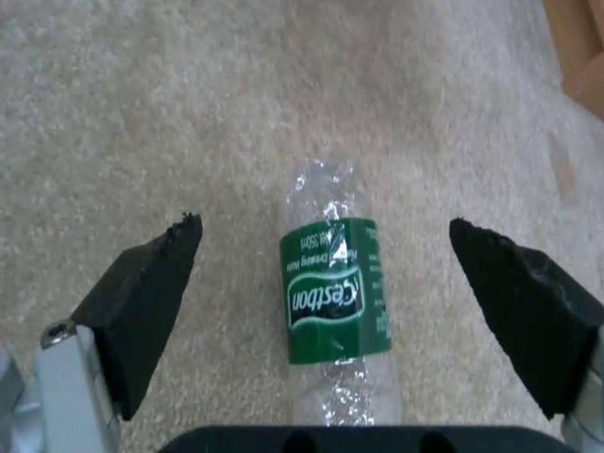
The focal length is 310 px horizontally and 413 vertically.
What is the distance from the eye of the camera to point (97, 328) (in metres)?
0.068

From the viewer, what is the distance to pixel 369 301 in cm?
15.9

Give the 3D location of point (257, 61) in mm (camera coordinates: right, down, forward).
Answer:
(-37, -100, 247)

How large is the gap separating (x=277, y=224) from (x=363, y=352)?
0.305 feet

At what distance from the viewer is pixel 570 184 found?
413 millimetres

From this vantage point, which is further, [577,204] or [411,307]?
[577,204]

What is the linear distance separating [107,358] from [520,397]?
32.4cm

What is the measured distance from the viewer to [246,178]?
0.708ft

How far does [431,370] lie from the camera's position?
23.9 cm

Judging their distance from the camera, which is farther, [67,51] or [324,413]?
[67,51]

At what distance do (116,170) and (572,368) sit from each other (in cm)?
21.1

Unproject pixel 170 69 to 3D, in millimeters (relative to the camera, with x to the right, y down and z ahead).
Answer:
(-92, -82, 213)

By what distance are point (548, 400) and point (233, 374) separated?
0.482 feet

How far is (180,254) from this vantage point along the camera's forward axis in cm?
10.3

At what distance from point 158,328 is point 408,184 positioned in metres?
0.244

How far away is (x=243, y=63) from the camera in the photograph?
240mm

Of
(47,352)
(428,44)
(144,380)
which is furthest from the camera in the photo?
(428,44)

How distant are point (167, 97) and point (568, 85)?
1.933 feet

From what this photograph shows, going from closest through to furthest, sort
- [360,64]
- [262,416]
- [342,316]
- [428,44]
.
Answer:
1. [342,316]
2. [262,416]
3. [360,64]
4. [428,44]

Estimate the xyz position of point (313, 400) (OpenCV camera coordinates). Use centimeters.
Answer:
(0.5, 6.5, 15.5)

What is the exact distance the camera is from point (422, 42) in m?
0.355

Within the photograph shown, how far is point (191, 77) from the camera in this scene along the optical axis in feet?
0.715
